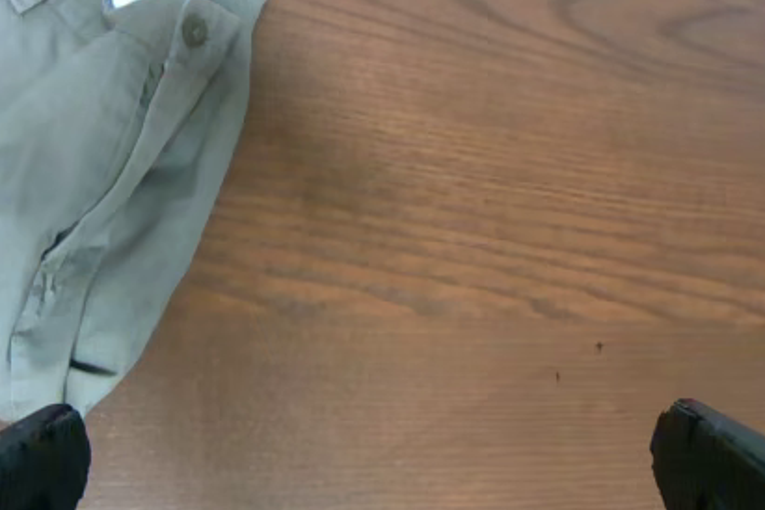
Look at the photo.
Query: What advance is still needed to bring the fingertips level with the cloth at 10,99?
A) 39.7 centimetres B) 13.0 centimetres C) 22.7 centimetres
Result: C
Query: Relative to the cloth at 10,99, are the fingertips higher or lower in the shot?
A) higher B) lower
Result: B
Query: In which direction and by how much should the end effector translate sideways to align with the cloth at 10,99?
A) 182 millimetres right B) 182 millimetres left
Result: B
